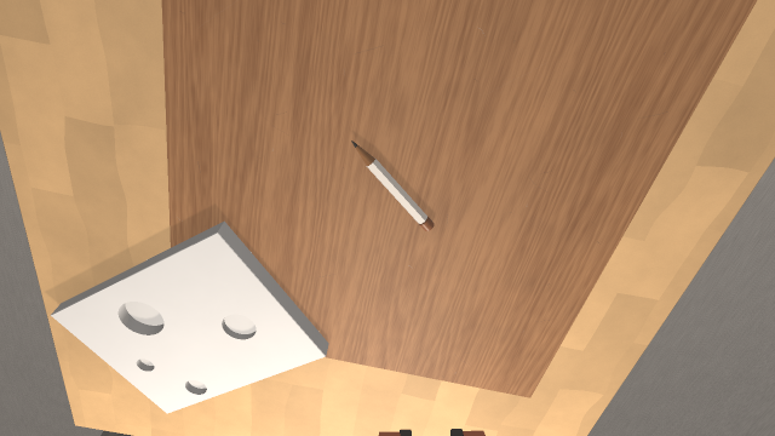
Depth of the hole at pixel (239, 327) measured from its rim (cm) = 0.7 cm
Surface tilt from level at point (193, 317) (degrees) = 0 degrees
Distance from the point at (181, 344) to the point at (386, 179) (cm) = 27.0 cm
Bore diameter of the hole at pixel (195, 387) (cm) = 2.3 cm
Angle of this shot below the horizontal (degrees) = 57 degrees
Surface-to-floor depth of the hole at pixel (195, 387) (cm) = 0.8 cm
